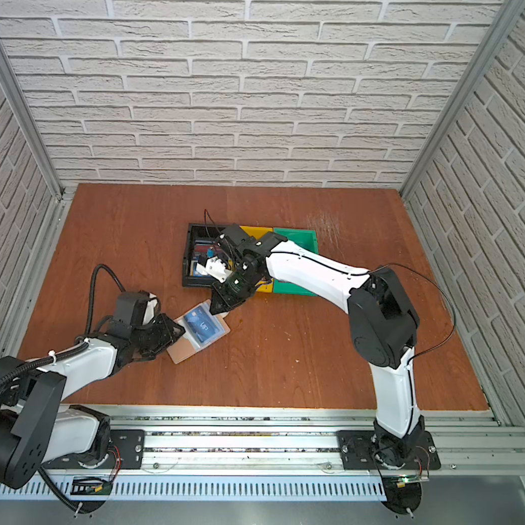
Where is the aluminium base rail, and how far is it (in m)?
(176, 446), 0.770 m
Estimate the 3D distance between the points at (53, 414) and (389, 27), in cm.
104.2
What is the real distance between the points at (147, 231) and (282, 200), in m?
0.463
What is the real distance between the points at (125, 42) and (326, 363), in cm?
92.7
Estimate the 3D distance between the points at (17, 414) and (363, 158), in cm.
113.8
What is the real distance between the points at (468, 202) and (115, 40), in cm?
101.1
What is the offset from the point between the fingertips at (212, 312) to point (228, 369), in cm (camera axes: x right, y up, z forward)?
3.6, -13.3, -1.7
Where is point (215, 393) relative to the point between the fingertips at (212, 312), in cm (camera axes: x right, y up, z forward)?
0.6, -17.4, -5.1
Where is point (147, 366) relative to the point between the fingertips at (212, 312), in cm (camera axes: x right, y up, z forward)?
-15.7, -12.8, -1.1
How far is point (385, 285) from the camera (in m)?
0.571
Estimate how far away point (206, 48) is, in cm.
91.6
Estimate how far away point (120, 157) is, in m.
1.182
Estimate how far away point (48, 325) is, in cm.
93.5
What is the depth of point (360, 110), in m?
1.066
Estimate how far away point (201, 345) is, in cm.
89.3
